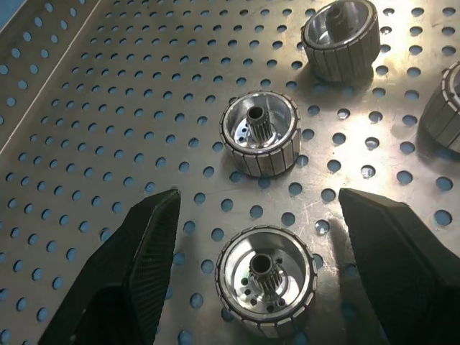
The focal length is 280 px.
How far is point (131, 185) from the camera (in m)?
0.155
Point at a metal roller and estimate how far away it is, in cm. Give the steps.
Location: (341, 36)
Edge pixels: (304, 44), (379, 37)
Size in pixels = sqrt((379 - 304)^2 + (44 - 37)^2) = 75 px
True size: about 3.5 cm
Depth = focal length * true size / size in pixels = 280 * 3.5 / 75 = 13.1 cm
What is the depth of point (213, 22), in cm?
19.7
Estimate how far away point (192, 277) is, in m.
0.126
